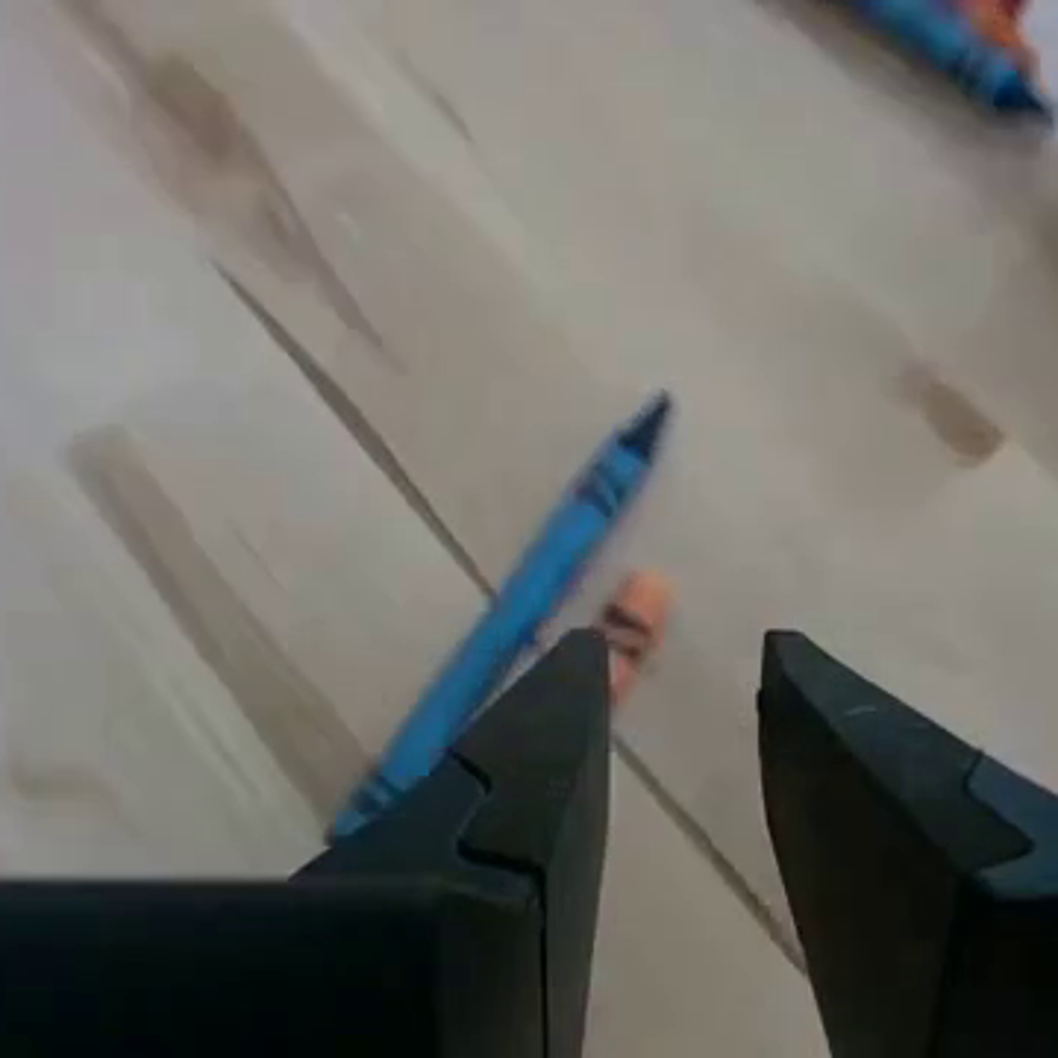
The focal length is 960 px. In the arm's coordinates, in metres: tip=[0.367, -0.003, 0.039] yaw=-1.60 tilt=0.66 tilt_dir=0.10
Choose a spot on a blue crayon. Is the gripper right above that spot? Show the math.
Blue crayon: pixel (536, 589)
Spot straight below the gripper: (708, 722)
Gap right in the picture: about -0.028 m
Gap up in the picture: about 0.021 m
Picture right, in the arm's axes = (cos(yaw), sin(yaw)) = (cos(-1.60), sin(-1.60)) = (-0.029, -1.000)
Picture up, in the arm's axes = (-sin(yaw), cos(yaw)) = (1.000, -0.029)
Move = gap right * picture right + gap up * picture up = -0.028 * (-0.029, -1.000) + 0.021 * (1.000, -0.029) = (0.022, 0.027) m
Target = tip + move = (0.367, -0.003) + (0.022, 0.027) = (0.389, 0.024) m
Length of the move = sqrt(0.022^2 + 0.027^2) = 0.035 m
Lined up (within 0.02 m)? 0.035 >= 0.02, so no
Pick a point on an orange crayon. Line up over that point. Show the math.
Orange crayon: pixel (633, 615)
Spot straight below the gripper: (708, 722)
Gap right in the picture: about -0.012 m
Gap up in the picture: about 0.018 m
Picture right, in the arm's axes = (cos(yaw), sin(yaw)) = (cos(-1.60), sin(-1.60)) = (-0.029, -1.000)
Picture up, in the arm's axes = (-sin(yaw), cos(yaw)) = (1.000, -0.029)
Move = gap right * picture right + gap up * picture up = -0.012 * (-0.029, -1.000) + 0.018 * (1.000, -0.029) = (0.018, 0.011) m
Target = tip + move = (0.367, -0.003) + (0.018, 0.011) = (0.385, 0.008) m
Length of the move = sqrt(0.018^2 + 0.011^2) = 0.021 m
Lined up before the move (within 0.02 m)? 0.021 >= 0.02, so no
